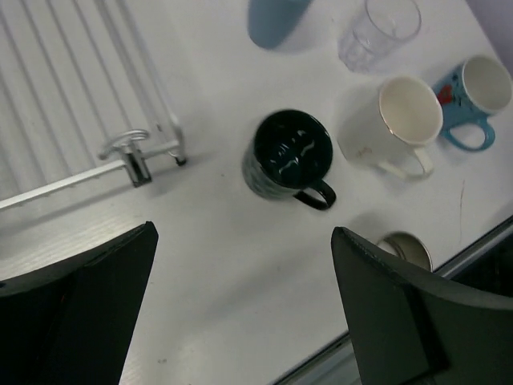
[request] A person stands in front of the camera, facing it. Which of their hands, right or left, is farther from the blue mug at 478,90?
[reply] right
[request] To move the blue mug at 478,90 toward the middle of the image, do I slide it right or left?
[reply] left
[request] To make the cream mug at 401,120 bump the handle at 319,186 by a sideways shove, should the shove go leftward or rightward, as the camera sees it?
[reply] leftward
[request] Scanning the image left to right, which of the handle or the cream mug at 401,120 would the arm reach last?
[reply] the cream mug
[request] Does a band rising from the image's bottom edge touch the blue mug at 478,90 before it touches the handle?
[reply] no
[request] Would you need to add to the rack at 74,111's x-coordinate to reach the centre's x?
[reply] yes
